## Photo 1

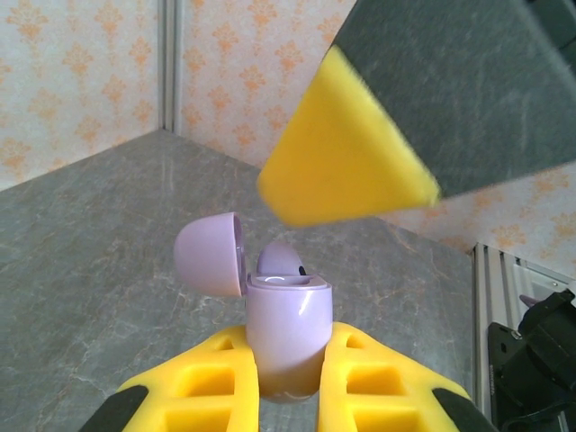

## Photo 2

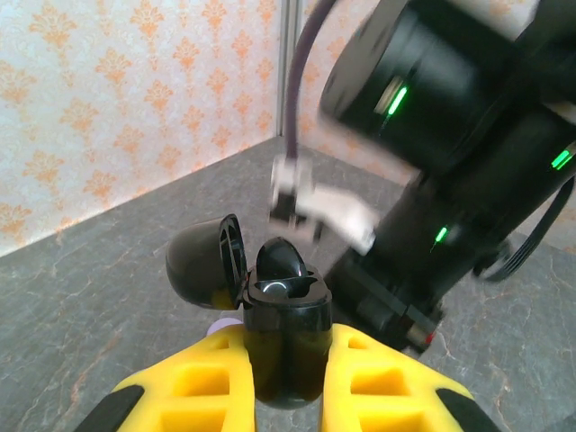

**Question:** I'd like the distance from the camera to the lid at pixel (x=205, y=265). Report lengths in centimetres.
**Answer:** Around 7.2 centimetres.

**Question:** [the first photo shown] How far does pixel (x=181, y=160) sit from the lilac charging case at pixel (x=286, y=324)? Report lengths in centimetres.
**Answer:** Around 68.1 centimetres.

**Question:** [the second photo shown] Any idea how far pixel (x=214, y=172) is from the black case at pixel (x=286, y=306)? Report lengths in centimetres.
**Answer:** Around 70.0 centimetres.

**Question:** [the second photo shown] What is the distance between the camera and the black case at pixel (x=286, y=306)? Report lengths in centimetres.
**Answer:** Around 7.0 centimetres.

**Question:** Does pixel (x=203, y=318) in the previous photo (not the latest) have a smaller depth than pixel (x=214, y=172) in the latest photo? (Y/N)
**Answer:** Y.

